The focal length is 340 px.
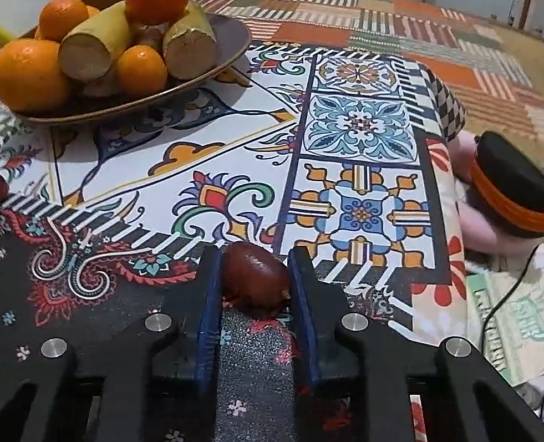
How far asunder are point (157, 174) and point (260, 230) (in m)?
0.063

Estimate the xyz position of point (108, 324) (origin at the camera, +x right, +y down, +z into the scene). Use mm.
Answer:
(-60, 40, 114)

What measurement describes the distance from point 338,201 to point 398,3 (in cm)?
115.5

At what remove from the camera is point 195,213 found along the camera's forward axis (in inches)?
5.96

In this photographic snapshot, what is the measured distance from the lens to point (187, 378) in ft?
0.221

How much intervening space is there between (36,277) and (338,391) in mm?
127

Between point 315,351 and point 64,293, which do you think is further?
point 64,293

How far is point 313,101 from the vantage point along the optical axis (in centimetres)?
21.0

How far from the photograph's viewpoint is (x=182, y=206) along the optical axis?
0.154 meters

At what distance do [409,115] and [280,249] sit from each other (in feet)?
0.420

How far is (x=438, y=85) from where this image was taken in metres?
0.280

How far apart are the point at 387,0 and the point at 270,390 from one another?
124.8 centimetres

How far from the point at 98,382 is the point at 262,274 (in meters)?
0.065

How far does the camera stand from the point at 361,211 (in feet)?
0.496

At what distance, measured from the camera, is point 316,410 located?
99mm

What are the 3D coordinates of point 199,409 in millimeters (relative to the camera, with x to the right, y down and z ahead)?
(-22, 62, 98)

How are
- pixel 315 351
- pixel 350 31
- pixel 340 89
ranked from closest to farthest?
pixel 315 351, pixel 340 89, pixel 350 31

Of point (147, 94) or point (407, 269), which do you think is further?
point (147, 94)

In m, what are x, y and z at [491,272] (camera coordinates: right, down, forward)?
(0.238, 0.063, 0.318)

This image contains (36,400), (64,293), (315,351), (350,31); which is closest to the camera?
(36,400)

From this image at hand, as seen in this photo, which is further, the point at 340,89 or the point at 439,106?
the point at 439,106

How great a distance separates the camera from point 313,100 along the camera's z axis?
0.690 feet

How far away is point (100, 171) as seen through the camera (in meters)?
0.167
